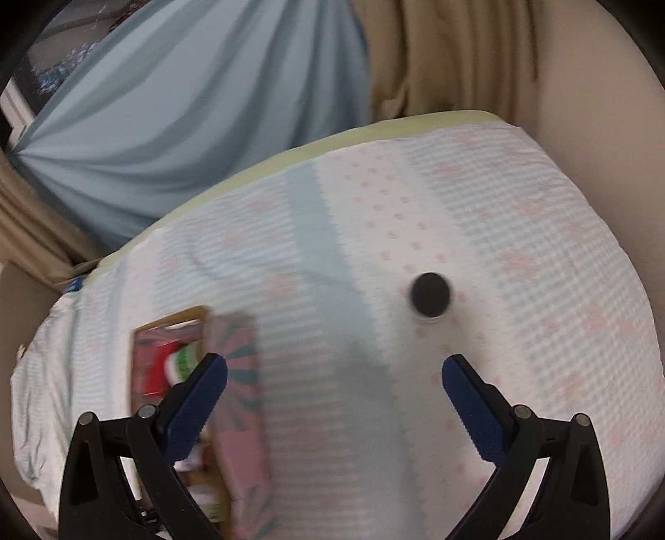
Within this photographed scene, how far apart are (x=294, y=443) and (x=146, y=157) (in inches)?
34.81

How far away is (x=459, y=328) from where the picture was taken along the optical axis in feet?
0.94

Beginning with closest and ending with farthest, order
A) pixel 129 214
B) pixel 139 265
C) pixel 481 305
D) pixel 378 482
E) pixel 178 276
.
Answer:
1. pixel 378 482
2. pixel 481 305
3. pixel 178 276
4. pixel 139 265
5. pixel 129 214

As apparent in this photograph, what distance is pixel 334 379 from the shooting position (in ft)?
0.99

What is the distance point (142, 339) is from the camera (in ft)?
1.01

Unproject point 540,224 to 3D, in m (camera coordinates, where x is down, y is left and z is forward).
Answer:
(-0.093, -0.335, 0.304)

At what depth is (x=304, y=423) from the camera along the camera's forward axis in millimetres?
285

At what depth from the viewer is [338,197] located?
424mm

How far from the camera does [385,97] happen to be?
1.640 feet

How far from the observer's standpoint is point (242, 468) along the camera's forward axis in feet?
0.71

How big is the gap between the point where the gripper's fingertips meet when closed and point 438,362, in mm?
204

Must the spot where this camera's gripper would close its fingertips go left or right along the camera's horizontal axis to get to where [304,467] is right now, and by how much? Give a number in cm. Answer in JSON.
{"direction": "left", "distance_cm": 3.8}

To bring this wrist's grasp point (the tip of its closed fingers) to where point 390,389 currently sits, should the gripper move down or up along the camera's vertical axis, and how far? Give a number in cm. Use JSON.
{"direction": "down", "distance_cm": 9.2}

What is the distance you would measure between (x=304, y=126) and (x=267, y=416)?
2.515 ft

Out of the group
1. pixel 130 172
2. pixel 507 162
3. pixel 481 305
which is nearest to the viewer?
pixel 481 305

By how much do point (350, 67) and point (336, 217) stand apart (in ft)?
1.70

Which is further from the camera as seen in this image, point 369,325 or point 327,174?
point 327,174

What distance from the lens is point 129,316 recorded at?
0.46 meters

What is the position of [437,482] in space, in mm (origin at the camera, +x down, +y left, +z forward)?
(236, -123, 211)

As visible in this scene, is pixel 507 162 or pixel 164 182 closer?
pixel 507 162

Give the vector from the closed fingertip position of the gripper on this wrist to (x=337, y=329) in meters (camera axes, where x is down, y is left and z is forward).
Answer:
(0.025, -0.004, 0.200)

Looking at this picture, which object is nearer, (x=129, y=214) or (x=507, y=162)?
(x=507, y=162)

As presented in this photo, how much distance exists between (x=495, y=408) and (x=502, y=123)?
0.66m

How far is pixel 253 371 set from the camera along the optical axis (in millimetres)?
327

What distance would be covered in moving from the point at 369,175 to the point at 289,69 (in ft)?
1.45

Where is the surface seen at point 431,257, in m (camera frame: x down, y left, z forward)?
(-0.033, -0.137, 0.336)

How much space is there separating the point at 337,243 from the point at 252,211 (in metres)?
0.20
